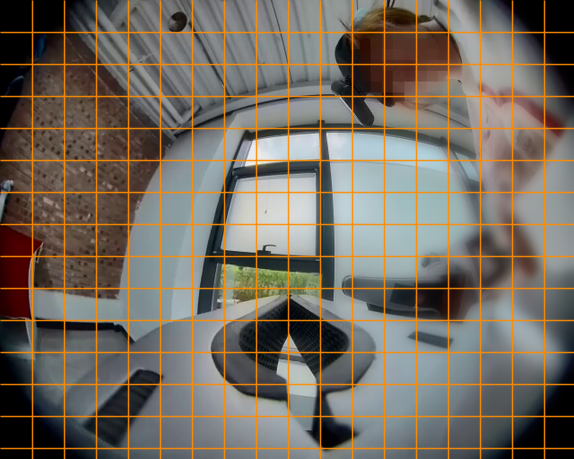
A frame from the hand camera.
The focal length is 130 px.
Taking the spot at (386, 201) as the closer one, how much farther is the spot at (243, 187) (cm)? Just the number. 25.3
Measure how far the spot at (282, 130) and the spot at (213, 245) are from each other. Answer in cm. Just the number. 151.1
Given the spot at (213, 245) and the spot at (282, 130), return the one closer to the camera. spot at (213, 245)
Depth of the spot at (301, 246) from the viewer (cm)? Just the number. 94.0
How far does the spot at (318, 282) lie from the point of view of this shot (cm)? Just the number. 88.6
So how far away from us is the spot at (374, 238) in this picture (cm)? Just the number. 89.3
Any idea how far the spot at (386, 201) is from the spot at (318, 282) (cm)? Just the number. 85.1
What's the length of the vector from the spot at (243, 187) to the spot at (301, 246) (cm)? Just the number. 78.4
